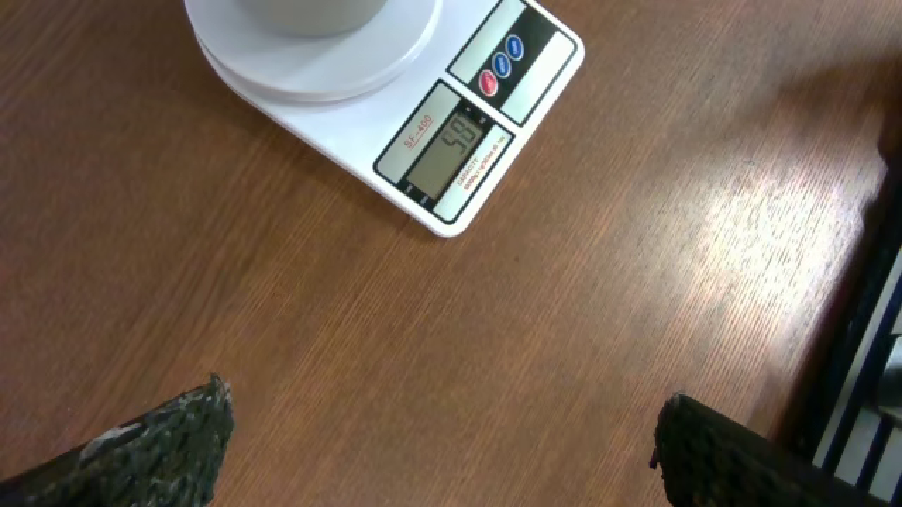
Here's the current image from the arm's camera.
How long is a straight line from the fingertips to the scale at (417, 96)? Round it.

Roughly 8 inches.

Distance between end-effector fingertips and the display? Round it.

Roughly 8 inches.

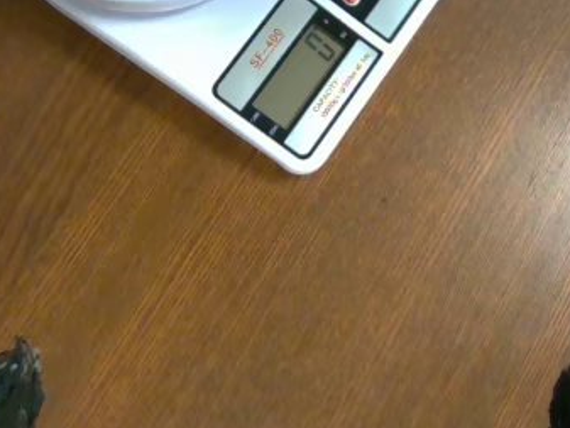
How long is a straight line from the fingertips to the scale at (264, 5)? Round it.

Roughly 8 inches.

Distance between end-effector fingertips and the display? Round it.

Roughly 8 inches.

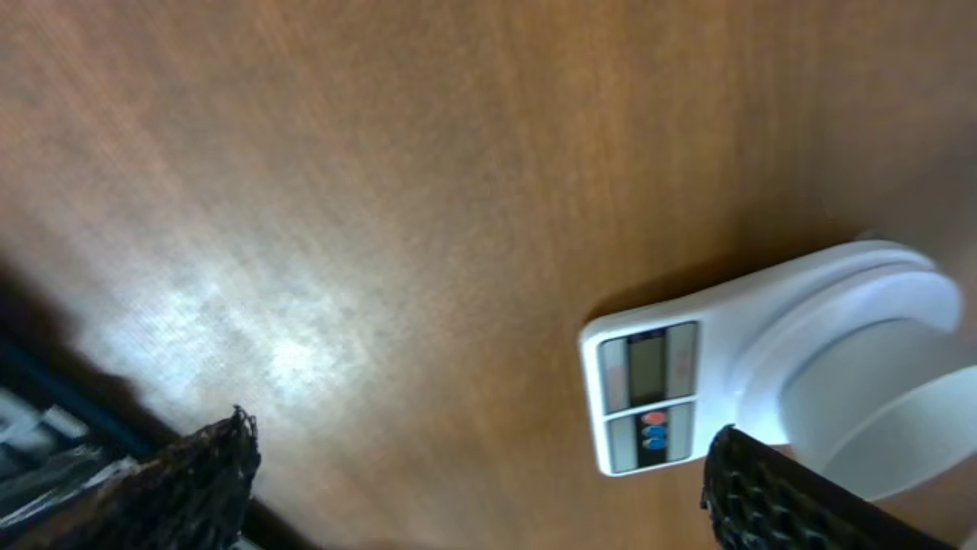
How long is a straight line from the fingertips to the scale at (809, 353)? Round it.

Roughly 10 inches.

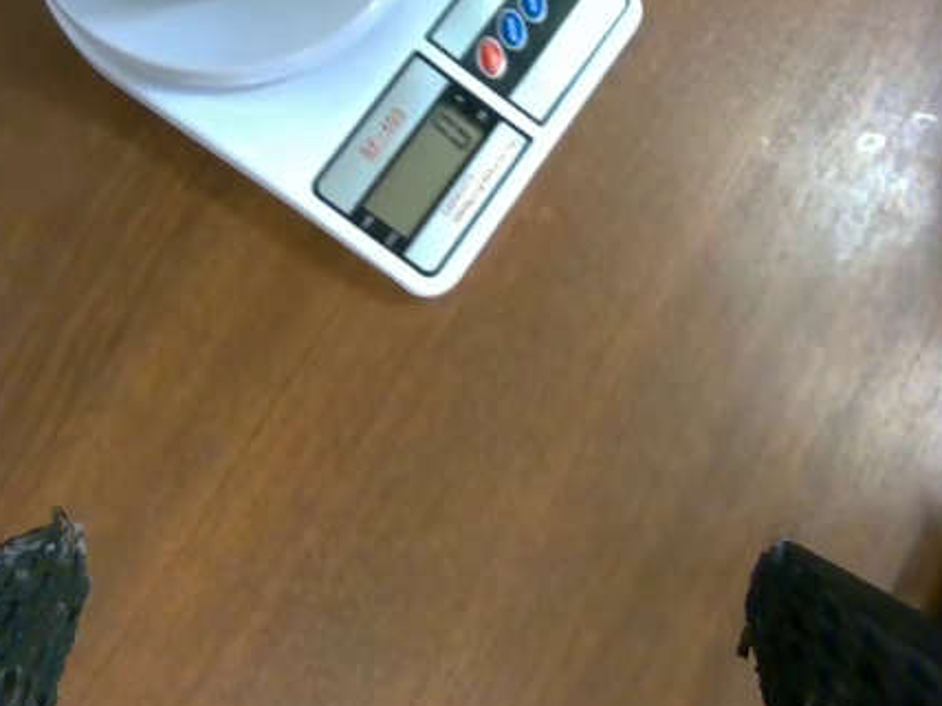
How long is a straight line from the fingertips to the scale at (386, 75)? Round it.

Roughly 8 inches.

